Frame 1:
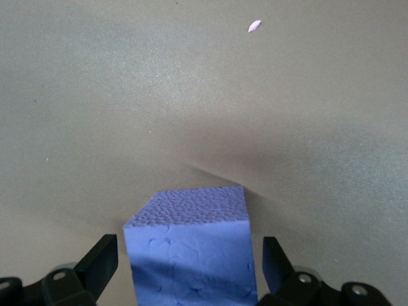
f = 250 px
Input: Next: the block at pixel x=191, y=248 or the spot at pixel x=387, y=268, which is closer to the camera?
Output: The nearer to the camera, of the block at pixel x=191, y=248 and the spot at pixel x=387, y=268, is the block at pixel x=191, y=248.
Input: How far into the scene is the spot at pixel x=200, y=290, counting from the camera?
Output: The spot at pixel x=200, y=290 sits 11.7 cm from the camera.
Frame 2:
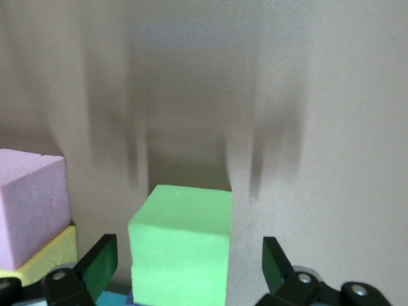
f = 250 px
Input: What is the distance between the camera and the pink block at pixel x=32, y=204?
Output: The photo places the pink block at pixel x=32, y=204 at a depth of 17.5 cm.
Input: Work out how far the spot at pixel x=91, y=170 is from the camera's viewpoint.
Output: The spot at pixel x=91, y=170 is at a depth of 20.2 cm.
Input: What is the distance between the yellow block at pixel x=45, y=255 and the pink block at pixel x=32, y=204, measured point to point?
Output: Going straight from the yellow block at pixel x=45, y=255 to the pink block at pixel x=32, y=204 covers 4.4 cm.
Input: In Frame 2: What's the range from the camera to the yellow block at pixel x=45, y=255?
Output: The distance from the camera to the yellow block at pixel x=45, y=255 comes out to 18.7 cm.
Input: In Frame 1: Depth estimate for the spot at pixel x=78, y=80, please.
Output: Looking through the camera, the spot at pixel x=78, y=80 is about 16.4 cm away.
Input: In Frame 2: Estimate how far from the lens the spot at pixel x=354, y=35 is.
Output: The depth of the spot at pixel x=354, y=35 is 15.2 cm.
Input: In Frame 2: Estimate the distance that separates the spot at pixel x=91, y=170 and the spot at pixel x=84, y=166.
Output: Measured in 3D, the distance from the spot at pixel x=91, y=170 to the spot at pixel x=84, y=166 is 0.7 cm.
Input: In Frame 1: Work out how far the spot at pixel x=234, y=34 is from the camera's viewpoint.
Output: The camera is separated from the spot at pixel x=234, y=34 by 15.2 cm.
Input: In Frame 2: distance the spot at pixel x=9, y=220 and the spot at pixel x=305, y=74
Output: The real-world distance between the spot at pixel x=9, y=220 and the spot at pixel x=305, y=74 is approximately 21.5 cm.
